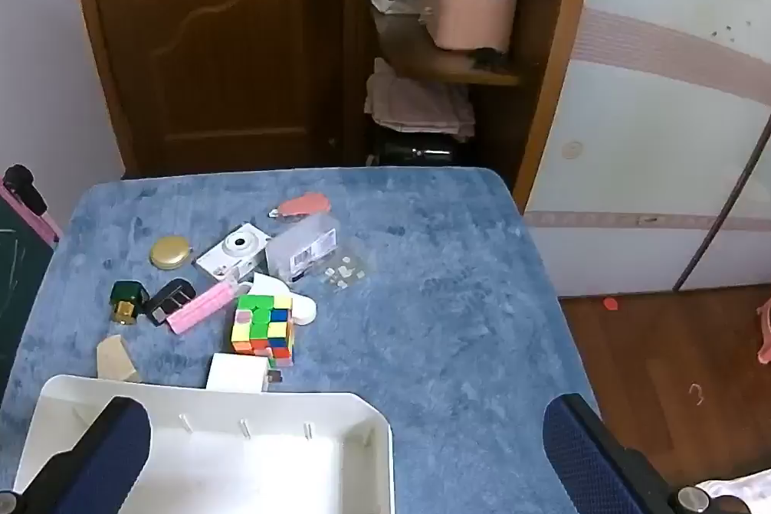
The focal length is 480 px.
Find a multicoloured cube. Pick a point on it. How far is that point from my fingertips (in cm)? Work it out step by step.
Where the fingertips would meet: pixel (352, 394), depth ≈ 12.9 cm
Multicoloured cube: pixel (262, 329), depth ≈ 44.0 cm
Forward = object depth - fingertip depth = 44.0 - 12.9 = 31.1 cm
Right of the fingertips ≈ -8.2 cm
Down from the fingertips ≈ 2.5 cm
Distance = √(forward² + right² + down²) = √(31.1² + (-8.2)² + 2.5²) = 32.3 cm
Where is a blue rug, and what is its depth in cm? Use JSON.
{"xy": [454, 335], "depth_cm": 49.8}
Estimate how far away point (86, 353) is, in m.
0.471
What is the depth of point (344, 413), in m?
0.381
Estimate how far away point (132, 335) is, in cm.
49.1
